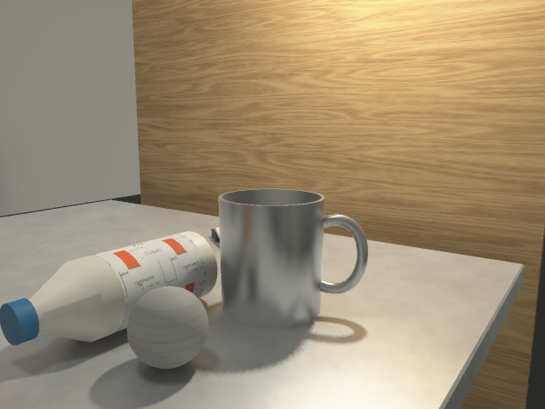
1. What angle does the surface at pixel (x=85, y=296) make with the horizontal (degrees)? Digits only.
66
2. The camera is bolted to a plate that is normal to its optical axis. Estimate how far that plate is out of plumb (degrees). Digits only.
10
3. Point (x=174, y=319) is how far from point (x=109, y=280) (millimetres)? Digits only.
78
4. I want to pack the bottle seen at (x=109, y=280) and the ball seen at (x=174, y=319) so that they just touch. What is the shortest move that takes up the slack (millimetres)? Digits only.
22
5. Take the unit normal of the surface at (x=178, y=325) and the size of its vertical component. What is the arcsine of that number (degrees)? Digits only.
25
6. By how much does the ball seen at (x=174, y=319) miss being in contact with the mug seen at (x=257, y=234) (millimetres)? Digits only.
53
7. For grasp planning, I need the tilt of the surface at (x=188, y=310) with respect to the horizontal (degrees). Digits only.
51
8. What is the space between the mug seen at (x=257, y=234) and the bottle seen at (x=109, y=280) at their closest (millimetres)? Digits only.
6
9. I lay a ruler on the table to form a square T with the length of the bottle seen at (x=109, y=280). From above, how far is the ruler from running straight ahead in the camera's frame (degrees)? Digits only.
54
